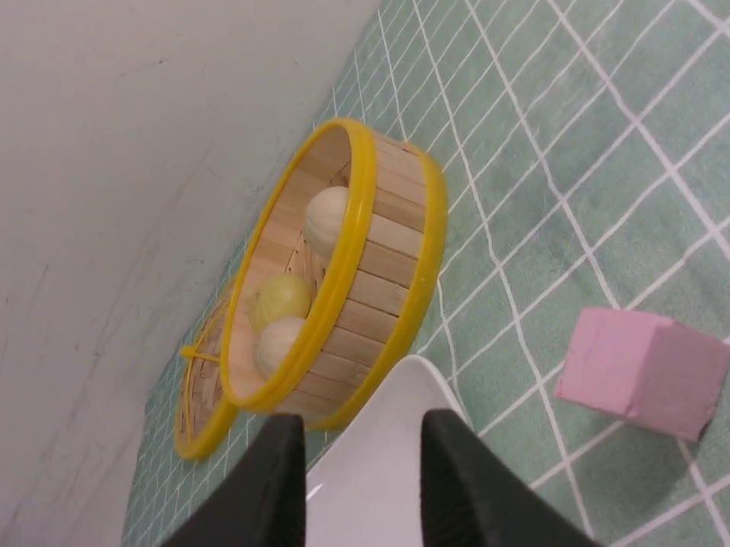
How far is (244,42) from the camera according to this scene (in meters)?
0.814

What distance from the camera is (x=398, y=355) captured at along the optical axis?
435 millimetres

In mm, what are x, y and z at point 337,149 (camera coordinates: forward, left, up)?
(555, 22, 100)

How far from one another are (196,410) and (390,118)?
394 mm

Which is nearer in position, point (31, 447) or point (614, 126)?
point (614, 126)

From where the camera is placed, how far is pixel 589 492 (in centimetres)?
27.3

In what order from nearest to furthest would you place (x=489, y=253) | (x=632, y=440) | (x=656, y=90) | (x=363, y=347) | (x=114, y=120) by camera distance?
1. (x=632, y=440)
2. (x=656, y=90)
3. (x=489, y=253)
4. (x=363, y=347)
5. (x=114, y=120)

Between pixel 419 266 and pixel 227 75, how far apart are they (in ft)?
1.661

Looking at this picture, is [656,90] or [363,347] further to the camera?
[363,347]

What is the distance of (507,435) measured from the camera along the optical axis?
32.8 centimetres

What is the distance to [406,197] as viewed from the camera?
0.446m

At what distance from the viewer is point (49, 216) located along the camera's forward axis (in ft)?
3.066

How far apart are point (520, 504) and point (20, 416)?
1254 mm

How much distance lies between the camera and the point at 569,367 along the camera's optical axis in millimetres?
253

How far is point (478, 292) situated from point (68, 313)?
83.8cm

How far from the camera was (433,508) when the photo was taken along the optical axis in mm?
105

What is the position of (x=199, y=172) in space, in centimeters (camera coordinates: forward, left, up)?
(91.8, 22.2, 13.5)

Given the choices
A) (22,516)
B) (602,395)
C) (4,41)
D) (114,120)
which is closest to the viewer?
(602,395)

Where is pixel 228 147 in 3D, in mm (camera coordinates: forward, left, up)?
(896, 178, 165)

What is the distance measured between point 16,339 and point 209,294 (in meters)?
0.313

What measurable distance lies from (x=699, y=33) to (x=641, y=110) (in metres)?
0.038

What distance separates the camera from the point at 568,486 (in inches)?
11.16

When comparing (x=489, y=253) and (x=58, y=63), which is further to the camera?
(x=58, y=63)
